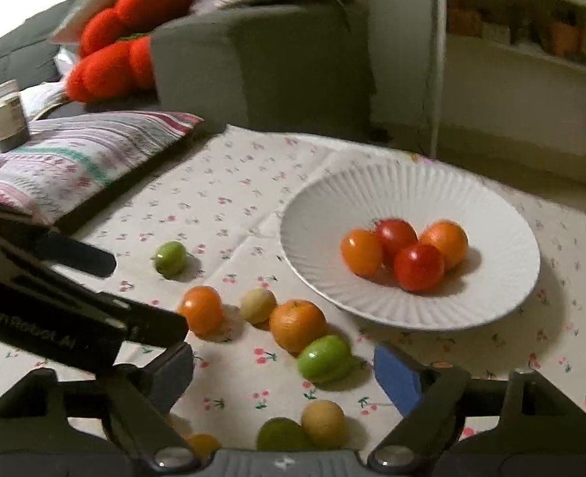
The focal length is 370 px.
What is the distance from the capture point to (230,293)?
11.68 inches

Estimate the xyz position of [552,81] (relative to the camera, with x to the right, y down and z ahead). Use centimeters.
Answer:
(89.1, -55.4, 97.4)

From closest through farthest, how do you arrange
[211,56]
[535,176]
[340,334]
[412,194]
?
[340,334] → [412,194] → [211,56] → [535,176]

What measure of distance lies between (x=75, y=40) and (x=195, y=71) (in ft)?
1.565

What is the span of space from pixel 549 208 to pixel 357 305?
0.304m

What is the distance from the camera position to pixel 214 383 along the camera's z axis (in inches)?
8.99

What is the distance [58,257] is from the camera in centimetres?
18.0

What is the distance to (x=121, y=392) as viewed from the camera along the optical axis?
0.076 meters

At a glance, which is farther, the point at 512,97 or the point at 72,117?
the point at 512,97

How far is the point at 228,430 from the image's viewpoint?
0.200 meters

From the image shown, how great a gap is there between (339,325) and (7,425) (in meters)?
0.232

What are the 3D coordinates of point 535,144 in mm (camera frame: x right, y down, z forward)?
(891, -360, 1134)

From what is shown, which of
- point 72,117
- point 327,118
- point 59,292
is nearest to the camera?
point 59,292

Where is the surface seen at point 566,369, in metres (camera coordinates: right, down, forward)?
(0.200, 0.090, 0.205)

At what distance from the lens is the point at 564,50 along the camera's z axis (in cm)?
81.5

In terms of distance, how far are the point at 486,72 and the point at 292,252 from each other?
119.3cm

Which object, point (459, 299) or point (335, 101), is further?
point (335, 101)

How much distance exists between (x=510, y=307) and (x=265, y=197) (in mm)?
283

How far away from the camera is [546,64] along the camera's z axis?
0.951m

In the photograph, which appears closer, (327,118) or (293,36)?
(293,36)

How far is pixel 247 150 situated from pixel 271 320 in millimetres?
325

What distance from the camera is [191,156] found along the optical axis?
52.4 centimetres

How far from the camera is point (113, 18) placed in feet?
2.175
